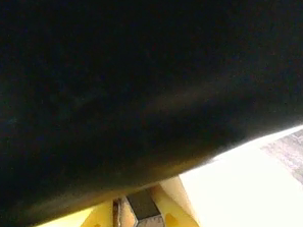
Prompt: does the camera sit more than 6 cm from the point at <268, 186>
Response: Yes.

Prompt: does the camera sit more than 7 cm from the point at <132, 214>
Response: Yes.

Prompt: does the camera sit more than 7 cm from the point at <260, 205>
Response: Yes.

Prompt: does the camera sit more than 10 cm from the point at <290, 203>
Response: Yes.

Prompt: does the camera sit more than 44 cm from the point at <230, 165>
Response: No.

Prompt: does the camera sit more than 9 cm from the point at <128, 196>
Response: Yes.

